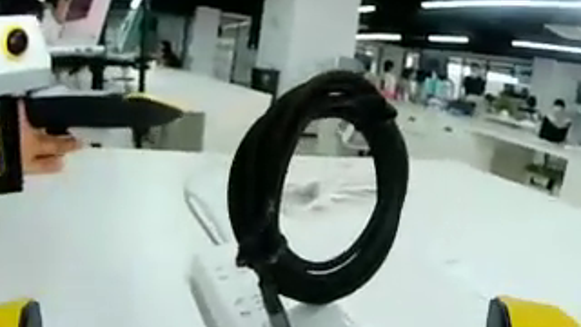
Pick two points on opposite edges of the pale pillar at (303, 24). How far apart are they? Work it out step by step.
True size ≈ 128.1 cm
Edge pixels: (262, 19), (356, 31)
Apparent size = √((356 − 262)² + (31 − 19)²) = 95 px
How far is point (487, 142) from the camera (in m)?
2.433
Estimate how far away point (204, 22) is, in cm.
575.8
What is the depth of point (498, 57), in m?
4.517
